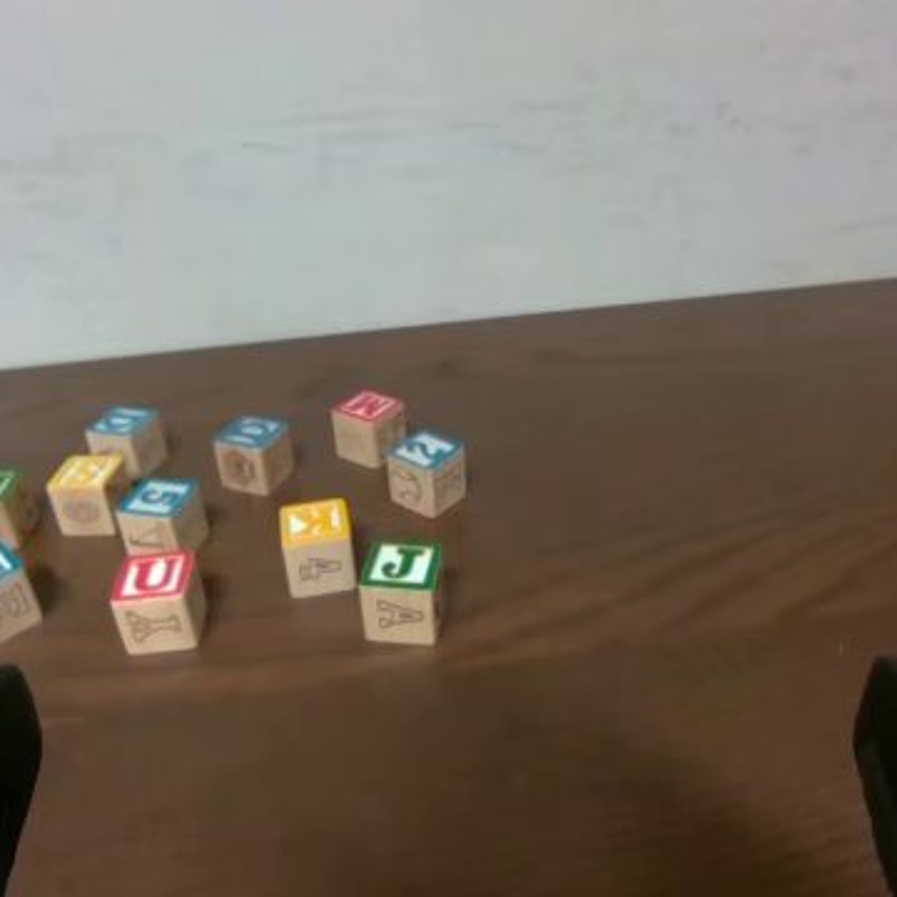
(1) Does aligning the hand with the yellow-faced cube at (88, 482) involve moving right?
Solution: no
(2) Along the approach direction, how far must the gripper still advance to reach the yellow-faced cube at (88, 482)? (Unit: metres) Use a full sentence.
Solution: Ignoring sideways offset, the yellow-faced cube at (88, 482) is ahead of the fingertips along the approach axis by 0.282 m.
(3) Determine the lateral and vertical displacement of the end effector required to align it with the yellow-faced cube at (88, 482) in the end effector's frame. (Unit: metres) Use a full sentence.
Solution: The sideways and vertical offset from the gripper's axis to the yellow-faced cube at (88, 482) is 0.172 m left and 0.111 m down.
